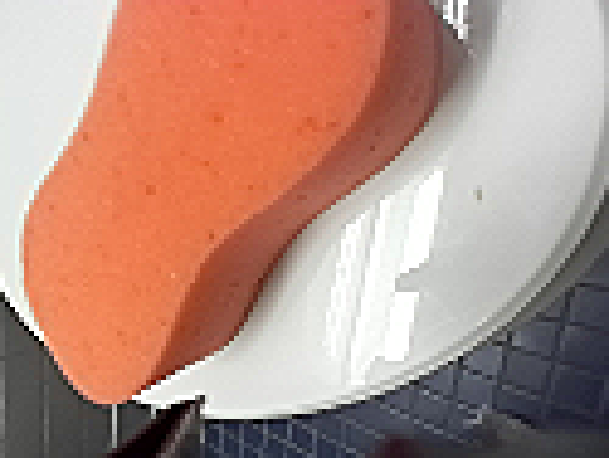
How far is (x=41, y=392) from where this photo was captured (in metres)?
0.76

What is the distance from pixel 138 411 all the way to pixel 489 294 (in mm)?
1042

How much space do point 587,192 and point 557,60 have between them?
44 millimetres

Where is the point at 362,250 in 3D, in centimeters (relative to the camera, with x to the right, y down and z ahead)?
(2.4, 0.9, 18.3)

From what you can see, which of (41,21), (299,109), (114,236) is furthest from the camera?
(41,21)

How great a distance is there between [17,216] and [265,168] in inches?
14.38

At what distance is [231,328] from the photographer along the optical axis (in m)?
0.21

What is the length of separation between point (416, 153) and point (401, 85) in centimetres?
4.1

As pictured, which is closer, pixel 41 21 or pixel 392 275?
pixel 392 275

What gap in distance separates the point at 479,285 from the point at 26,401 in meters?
0.87

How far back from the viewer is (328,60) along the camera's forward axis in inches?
4.73

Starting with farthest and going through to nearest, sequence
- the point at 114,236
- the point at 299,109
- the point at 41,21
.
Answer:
1. the point at 41,21
2. the point at 114,236
3. the point at 299,109

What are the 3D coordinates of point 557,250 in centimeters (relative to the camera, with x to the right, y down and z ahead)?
(8.5, 0.7, 15.1)

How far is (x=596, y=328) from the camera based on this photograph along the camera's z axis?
21.15 inches

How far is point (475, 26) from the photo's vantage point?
0.16 m

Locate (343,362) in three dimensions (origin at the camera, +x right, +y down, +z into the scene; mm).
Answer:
(17, 61, 194)

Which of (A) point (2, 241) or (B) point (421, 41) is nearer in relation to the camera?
(B) point (421, 41)

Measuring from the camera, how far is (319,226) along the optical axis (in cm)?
19.1

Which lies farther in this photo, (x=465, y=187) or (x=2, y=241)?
(x=2, y=241)

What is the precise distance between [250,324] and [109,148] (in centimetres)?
10.9

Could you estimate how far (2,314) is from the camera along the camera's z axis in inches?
26.62

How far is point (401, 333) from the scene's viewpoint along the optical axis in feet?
0.59

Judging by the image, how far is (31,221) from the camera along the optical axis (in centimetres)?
20.4
